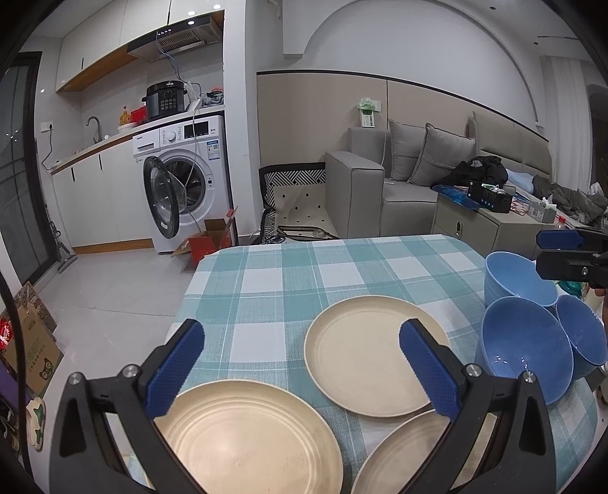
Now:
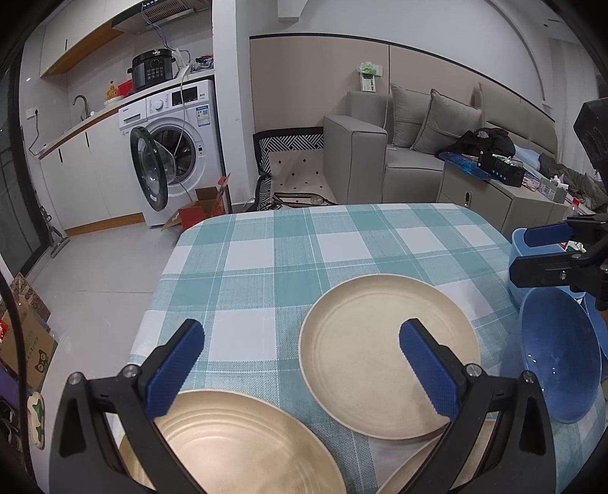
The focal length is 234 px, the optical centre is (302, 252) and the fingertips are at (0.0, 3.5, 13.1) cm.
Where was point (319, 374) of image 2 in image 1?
[322, 371]
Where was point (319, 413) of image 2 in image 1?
[321, 399]
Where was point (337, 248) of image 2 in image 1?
[335, 276]
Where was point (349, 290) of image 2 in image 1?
[344, 308]
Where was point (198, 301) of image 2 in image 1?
[219, 316]
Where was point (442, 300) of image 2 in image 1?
[423, 316]
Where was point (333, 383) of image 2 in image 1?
[334, 377]
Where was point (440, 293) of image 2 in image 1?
[421, 311]
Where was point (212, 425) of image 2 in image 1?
[231, 410]
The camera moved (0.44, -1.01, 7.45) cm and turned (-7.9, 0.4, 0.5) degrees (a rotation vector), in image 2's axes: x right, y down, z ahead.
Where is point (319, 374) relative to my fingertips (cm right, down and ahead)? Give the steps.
In image 1: (322, 371)
Lens distortion: noticeable, but triangulation still works here
With the camera's turn undone = (322, 371) rotated by (7.9, -0.4, -0.5) degrees = (320, 333)
Shift in y = 333 - 374 = -41 px
Pixels from centre = 333 - 252 = 81 px
Depth = (focal length · move down - pixels from centre · move ahead) / shift = (234 · (-1.01) - 81 · 7.45) / (-41) = (-236.34 - 603.45) / (-41) = -839.79 / (-41) = 20.5 cm
Right of the camera ≈ 1.6 cm
Down from the camera ≈ 11.8 cm
From the fingertips = (right, down, depth) - fingertips = (1.6, 11.8, 20.5) - (0.0, 3.5, 13.1) = (1.6, 8.3, 7.4) cm
Between the fingers? no
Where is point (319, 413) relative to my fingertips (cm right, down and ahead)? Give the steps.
In image 1: (321, 399)
Lens distortion: noticeable, but triangulation still works here
With the camera's turn undone = (321, 399) rotated by (7.9, -0.4, -0.5) degrees = (319, 357)
Shift in y = 357 - 413 = -56 px
Pixels from centre = 357 - 252 = 105 px
Depth = (focal length · move down - pixels from centre · move ahead) / shift = (234 · (-1.01) - 105 · 7.45) / (-56) = (-236.34 - 782.25) / (-56) = -1018.59 / (-56) = 18.2 cm
Right of the camera ≈ 1.6 cm
Down from the camera ≈ 15.1 cm
From the fingertips = (right, down, depth) - fingertips = (1.6, 15.1, 18.2) - (0.0, 3.5, 13.1) = (1.6, 11.6, 5.1) cm
Between the fingers? no
